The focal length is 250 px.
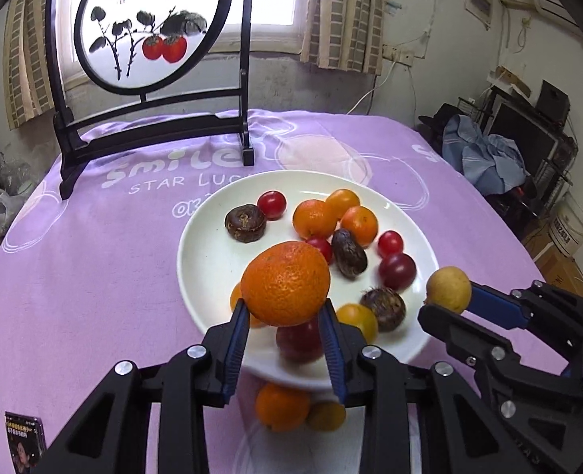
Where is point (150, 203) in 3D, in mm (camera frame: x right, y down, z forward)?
(-184, -46, 283)

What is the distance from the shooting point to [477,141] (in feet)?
2.749

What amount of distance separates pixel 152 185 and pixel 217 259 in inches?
6.84

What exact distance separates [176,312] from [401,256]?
0.696ft

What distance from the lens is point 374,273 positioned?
0.244 m

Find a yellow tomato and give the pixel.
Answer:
[357,322]

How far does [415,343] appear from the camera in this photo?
168 millimetres

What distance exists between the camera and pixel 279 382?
13.5 cm

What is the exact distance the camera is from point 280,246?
4.57 inches

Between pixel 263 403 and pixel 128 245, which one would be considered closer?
pixel 263 403

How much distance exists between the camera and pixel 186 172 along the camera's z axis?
0.329m

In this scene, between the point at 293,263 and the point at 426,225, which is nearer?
the point at 293,263

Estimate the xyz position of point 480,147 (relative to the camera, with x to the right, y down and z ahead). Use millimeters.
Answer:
(836, -402, 795)

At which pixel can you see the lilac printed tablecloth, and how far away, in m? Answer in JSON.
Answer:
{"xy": [87, 270], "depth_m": 0.203}

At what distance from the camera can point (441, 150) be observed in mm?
954

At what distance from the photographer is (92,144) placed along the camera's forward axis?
1.043 ft

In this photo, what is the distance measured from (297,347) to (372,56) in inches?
39.92

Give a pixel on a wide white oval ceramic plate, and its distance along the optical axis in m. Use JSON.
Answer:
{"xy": [203, 262], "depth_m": 0.218}

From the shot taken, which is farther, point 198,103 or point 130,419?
point 198,103

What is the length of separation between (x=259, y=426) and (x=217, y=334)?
0.112 meters

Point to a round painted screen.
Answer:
(147,30)

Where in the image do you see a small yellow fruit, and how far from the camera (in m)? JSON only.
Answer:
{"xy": [326, 416], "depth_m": 0.136}
